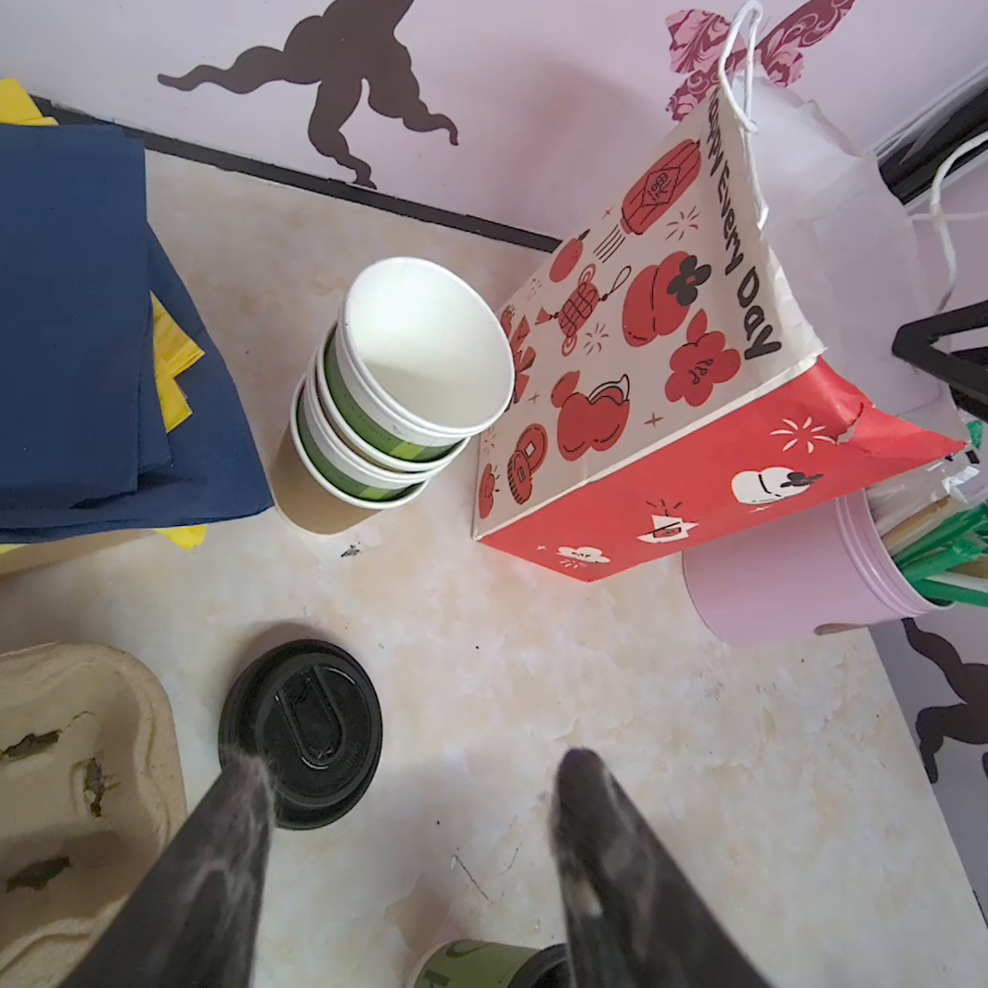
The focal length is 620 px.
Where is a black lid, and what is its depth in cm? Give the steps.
Location: (301, 707)
Opposite edges: (249, 668), (363, 793)
Size in the image = √((363 - 249)² + (793 - 668)²) = 169 px
True size ≈ 8.6 cm
Depth = focal length · true size / size in the image = 620 · 8.6 / 169 = 31.6 cm
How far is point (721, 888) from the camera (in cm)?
44.0
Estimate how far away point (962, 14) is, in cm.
55.6
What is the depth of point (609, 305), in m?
0.392
